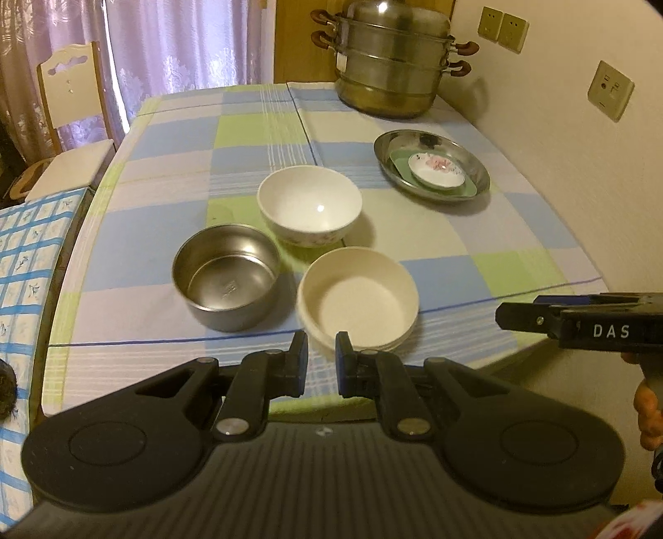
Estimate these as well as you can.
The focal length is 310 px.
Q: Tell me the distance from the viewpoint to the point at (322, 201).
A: 0.395 meters.
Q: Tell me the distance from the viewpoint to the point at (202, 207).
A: 0.418 meters.
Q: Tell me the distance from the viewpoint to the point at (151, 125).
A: 0.572 meters.
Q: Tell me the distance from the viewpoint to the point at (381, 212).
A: 0.444 meters.
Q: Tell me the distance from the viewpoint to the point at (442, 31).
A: 0.493 meters.
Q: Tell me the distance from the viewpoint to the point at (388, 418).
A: 0.063 meters.
